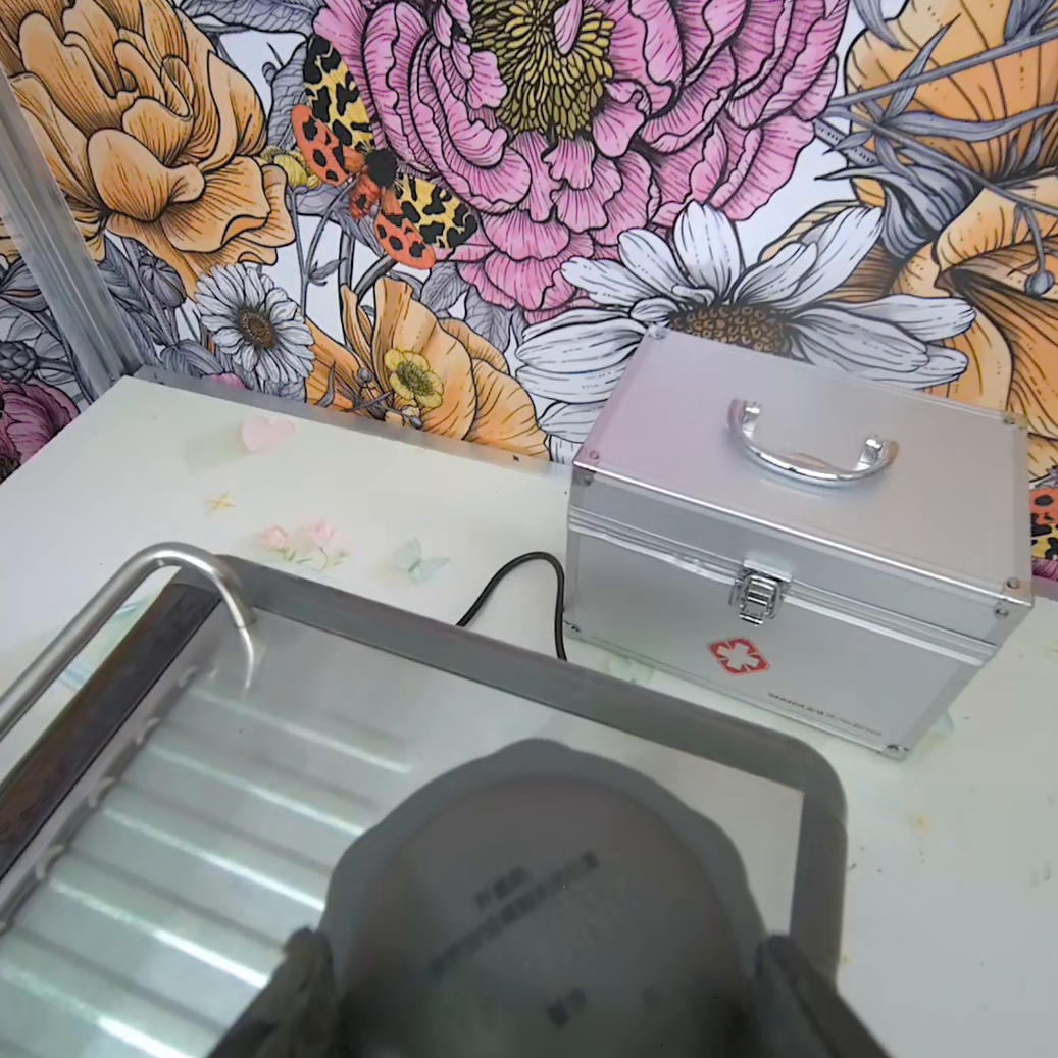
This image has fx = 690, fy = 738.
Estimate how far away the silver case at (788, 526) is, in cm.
37.2
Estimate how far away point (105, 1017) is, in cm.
14.4
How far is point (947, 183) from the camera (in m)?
0.428
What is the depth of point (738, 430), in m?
0.427
